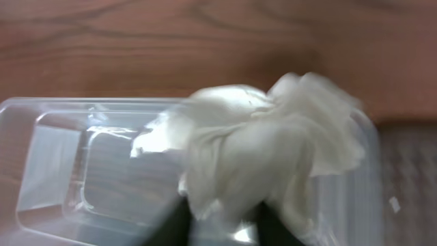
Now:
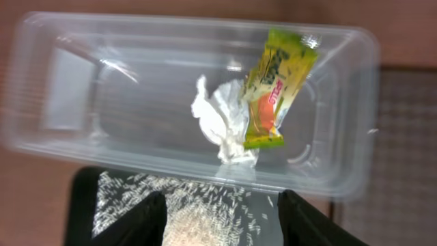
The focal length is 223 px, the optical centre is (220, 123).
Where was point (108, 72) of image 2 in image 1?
[96, 138]
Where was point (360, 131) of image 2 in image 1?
[375, 202]
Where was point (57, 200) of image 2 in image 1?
out of view
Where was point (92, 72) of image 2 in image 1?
[80, 139]
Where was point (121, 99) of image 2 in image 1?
[108, 166]
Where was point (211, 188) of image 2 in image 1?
out of view
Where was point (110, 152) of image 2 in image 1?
[94, 227]
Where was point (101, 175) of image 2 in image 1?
out of view
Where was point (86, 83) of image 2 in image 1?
[73, 152]
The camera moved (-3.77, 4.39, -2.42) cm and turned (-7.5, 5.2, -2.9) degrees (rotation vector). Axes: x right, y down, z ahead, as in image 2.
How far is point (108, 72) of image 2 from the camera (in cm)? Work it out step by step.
Same point in image 1: (96, 138)
Lens distortion: small
With the camera's turn undone = (96, 138) rotated by (7.5, -5.2, 2.9) degrees = (68, 102)
Shift in x = 68 - 108 = -40 px
Pixels from centre = 68 - 220 = -152 px
Depth = (focal length · move right - pixels from centre · move ahead) / shift = (223 · (-3.77) - (-152) · (-2.42)) / (-40) = (-840.71 - 367.84) / (-40) = -1208.55 / (-40) = 30.2 cm
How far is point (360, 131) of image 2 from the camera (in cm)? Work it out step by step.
Same point in image 1: (375, 202)
Lens distortion: small
With the camera's turn undone = (375, 202) rotated by (7.5, -5.2, 2.9) degrees = (339, 174)
Shift in y = 174 - 131 = 43 px
Pixels from centre = 174 - 123 = 51 px
Depth = (focal length · move down - pixels from centre · move ahead) / shift = (223 · 4.39 - 51 · (-2.42)) / 43 = (978.97 - (-123.42)) / 43 = 1102.39 / 43 = 25.6 cm
